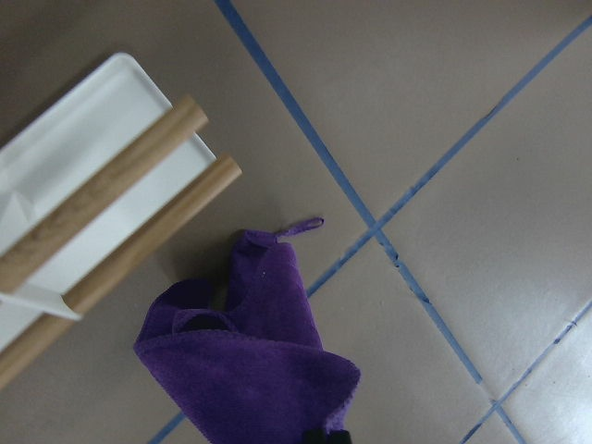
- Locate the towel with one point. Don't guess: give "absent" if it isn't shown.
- (x=249, y=371)
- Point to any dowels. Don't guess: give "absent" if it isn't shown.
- (x=111, y=176)
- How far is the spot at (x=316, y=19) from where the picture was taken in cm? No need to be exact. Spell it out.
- Thirty-five centimetres
